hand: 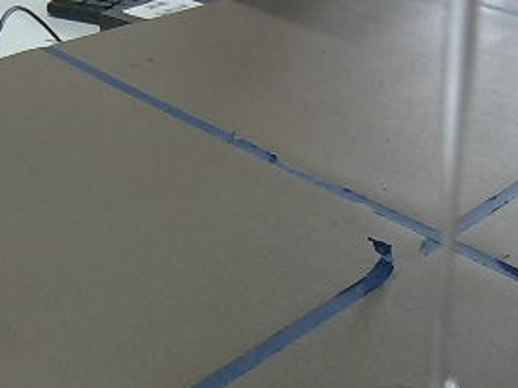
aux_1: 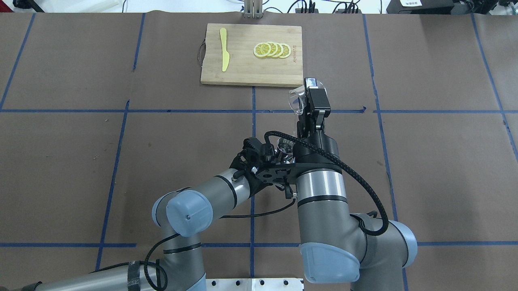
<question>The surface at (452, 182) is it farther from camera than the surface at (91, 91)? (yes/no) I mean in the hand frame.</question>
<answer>No</answer>
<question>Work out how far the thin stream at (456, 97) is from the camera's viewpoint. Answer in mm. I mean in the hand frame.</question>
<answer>Roughly 652 mm</answer>
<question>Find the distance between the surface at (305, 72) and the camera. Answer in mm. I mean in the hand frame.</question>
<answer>Roughly 717 mm</answer>
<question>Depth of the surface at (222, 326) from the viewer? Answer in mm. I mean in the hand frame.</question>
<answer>Roughly 424 mm</answer>
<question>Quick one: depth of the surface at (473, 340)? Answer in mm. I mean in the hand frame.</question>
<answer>Roughly 418 mm</answer>
